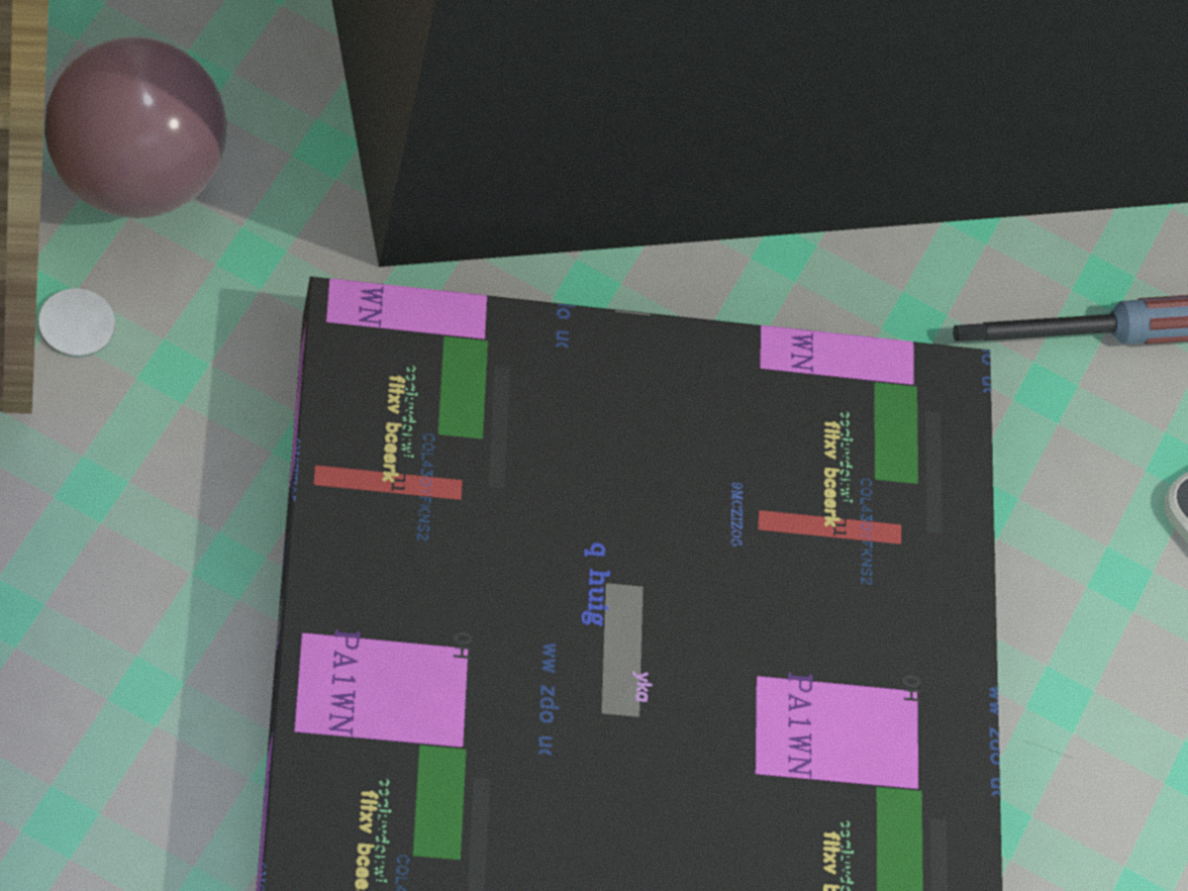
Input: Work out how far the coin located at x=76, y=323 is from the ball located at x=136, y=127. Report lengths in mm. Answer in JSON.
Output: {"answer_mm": 67}
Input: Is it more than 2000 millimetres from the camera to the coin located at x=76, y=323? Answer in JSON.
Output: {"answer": false}
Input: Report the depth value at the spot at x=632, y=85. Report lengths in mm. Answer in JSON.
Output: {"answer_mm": 1043}
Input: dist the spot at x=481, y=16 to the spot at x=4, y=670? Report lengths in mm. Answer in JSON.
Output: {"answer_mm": 240}
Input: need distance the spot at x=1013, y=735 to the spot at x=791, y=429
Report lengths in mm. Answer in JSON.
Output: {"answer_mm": 117}
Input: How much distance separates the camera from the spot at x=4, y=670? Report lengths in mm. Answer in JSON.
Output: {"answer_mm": 1033}
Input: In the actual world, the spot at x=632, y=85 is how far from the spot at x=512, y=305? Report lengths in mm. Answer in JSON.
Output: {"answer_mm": 86}
